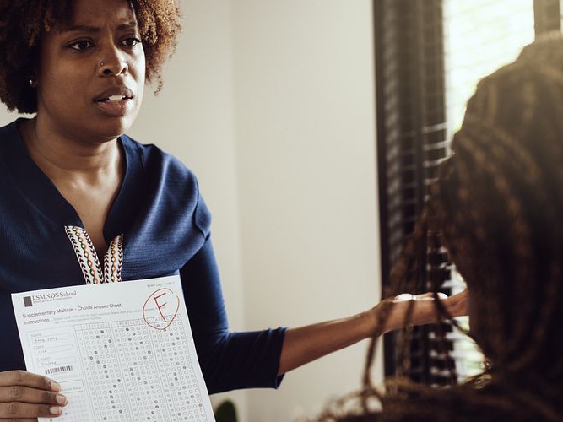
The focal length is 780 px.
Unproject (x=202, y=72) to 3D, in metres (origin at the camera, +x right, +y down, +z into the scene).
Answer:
(-0.31, -0.54, 3.05)

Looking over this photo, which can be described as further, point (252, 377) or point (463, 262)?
point (252, 377)

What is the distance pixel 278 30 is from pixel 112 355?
1.98 metres

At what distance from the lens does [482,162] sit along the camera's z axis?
0.62 m

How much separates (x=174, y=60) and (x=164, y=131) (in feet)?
0.94

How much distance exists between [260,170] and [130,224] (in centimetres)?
165

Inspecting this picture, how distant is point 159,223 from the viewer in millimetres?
1406

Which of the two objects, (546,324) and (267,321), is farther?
(267,321)

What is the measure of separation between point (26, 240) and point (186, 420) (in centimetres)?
40

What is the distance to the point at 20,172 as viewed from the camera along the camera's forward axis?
1335 millimetres

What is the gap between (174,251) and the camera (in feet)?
4.60

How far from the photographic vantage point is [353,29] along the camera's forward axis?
102 inches

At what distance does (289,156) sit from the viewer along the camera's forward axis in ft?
9.42

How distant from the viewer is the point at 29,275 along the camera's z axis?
4.11 ft

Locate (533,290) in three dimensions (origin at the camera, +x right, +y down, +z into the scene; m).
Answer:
(0.19, 0.06, 0.60)

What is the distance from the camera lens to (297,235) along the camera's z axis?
2.85m

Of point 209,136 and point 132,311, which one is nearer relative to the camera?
point 132,311

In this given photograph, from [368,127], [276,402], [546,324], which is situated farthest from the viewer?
[276,402]

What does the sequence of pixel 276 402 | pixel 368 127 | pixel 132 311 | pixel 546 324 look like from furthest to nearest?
1. pixel 276 402
2. pixel 368 127
3. pixel 132 311
4. pixel 546 324

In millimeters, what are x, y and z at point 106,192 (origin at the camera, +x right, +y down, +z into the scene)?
(-319, -33, 1414)

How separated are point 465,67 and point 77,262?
1.44 m

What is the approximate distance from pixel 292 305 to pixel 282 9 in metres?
1.09

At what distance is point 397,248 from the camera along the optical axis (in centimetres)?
250
